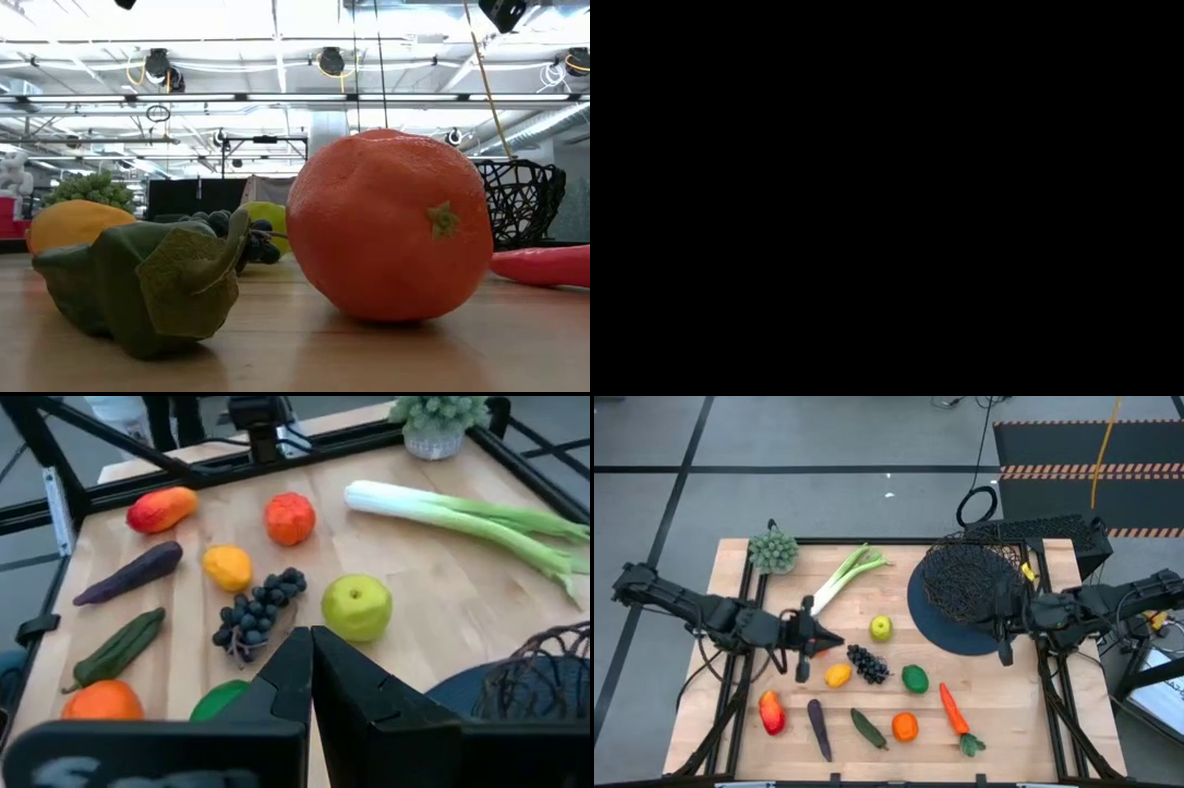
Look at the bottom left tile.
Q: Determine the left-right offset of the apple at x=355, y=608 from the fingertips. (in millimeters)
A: 75 millimeters to the right
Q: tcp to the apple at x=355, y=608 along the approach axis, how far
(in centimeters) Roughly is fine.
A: 26 centimeters
